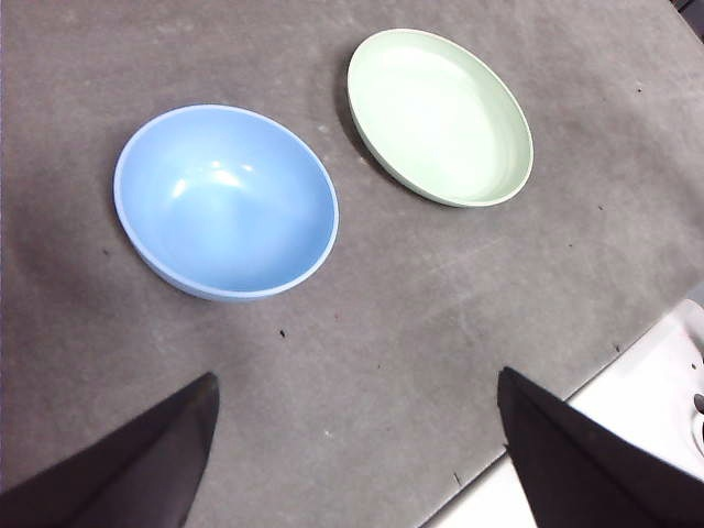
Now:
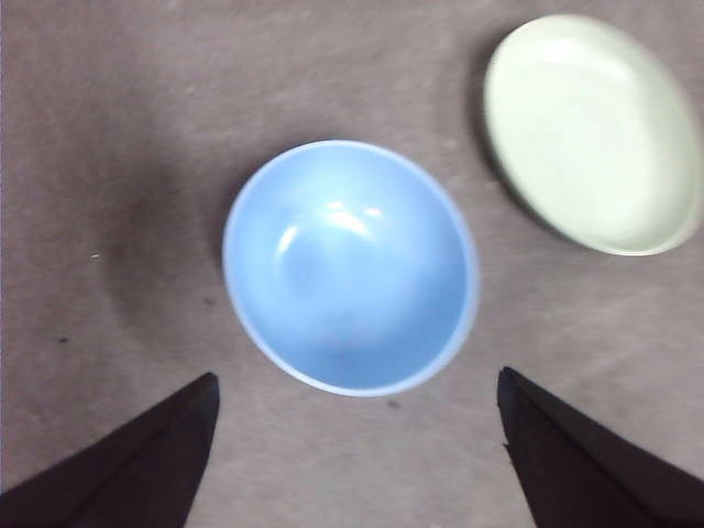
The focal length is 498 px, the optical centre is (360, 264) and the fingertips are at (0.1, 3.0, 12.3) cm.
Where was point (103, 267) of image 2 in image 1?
[7, 225]
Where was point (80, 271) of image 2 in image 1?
out of view
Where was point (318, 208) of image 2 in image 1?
[201, 166]
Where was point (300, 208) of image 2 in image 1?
[185, 166]
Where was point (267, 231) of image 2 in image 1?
[156, 183]
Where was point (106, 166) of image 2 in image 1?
[9, 143]
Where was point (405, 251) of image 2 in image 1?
[279, 202]
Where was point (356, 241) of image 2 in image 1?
[237, 194]
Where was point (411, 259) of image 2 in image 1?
[286, 207]
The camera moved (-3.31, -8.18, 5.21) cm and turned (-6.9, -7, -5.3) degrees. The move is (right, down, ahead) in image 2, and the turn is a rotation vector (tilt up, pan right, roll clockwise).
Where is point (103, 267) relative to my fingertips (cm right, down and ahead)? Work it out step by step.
In image 1: (7, 225)
Lens distortion: small
Corrected for the turn = (7, 225) rotated by (6.9, 7, 5.3) degrees = (93, 141)
Disparity in y = 141 - 267 = -126 px
Pixels from centre = 141 - 264 = -123 px
Depth = (focal length * move down - pixels from centre * move ahead) / disparity = (498 * (-8.18) - (-123) * 5.21) / (-126) = (-4073.64 - (-640.83)) / (-126) = -3432.81 / (-126) = 27.2 cm
Right of the camera = (x - centre x) * depth / focal length = (103 - 360) * 27.2 / 498 = -14.0 cm
Down from the camera = (y - centre y) * depth / focal length = (267 - 264) * 27.2 / 498 = 0.2 cm
From the fingertips = (right, down, depth) - fingertips = (-14.0, 0.2, 27.2) - (0.1, 3.0, 12.3) = (-14.1, -2.8, 14.9) cm
If I closed now, would that point be between the fingertips? no
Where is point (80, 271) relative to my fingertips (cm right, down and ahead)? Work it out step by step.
In image 1: out of view, so can't triangulate
Depth: about 26.8 cm
Right of the camera: about -14.9 cm
Down from the camera: about 0.3 cm
From the fingertips = (right, down, depth) - fingertips = (-14.9, 0.3, 26.8) - (0.1, 3.0, 12.3) = (-15.0, -2.7, 14.5) cm
If I closed now, would that point be between the fingertips? no
